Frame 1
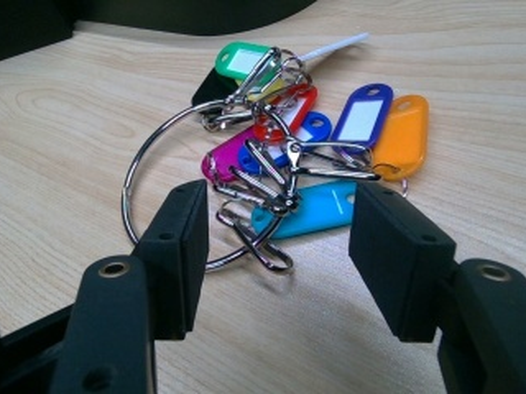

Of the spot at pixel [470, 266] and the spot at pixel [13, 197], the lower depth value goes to the spot at pixel [470, 266].
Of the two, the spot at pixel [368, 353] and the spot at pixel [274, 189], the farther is the spot at pixel [274, 189].
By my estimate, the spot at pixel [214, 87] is 0.202 m from the camera.
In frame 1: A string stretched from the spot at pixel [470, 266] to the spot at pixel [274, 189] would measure 0.093 m.
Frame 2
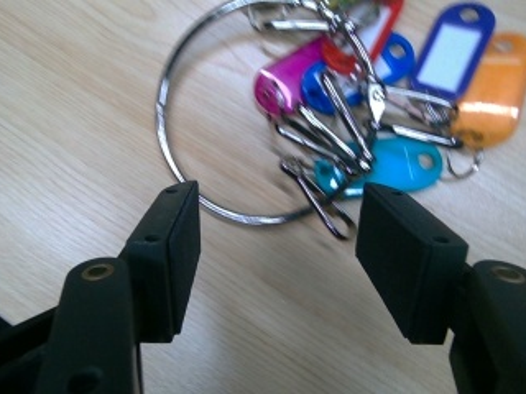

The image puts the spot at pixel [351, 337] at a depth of 0.131 m.
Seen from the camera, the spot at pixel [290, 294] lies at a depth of 0.134 m.
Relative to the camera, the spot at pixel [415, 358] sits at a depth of 0.130 m.
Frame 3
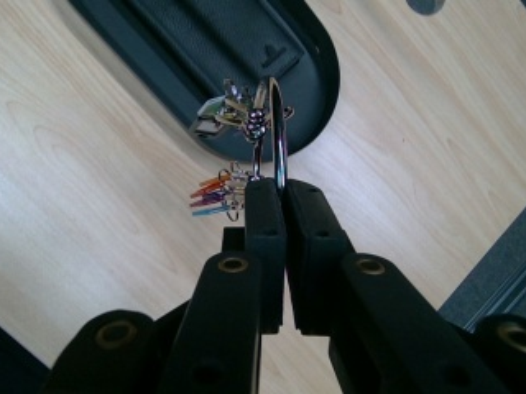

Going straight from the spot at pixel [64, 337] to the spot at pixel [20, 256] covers 0.080 m.
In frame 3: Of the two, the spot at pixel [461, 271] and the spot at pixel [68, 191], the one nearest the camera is the spot at pixel [68, 191].
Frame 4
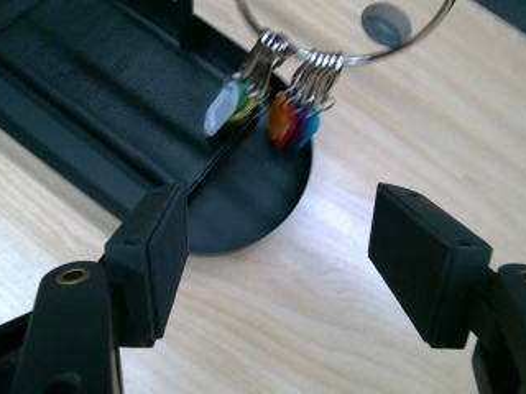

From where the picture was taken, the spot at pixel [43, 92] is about 0.253 m away.
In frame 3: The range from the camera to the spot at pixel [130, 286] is 0.316 m.
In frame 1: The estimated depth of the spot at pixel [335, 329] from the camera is 0.121 m.
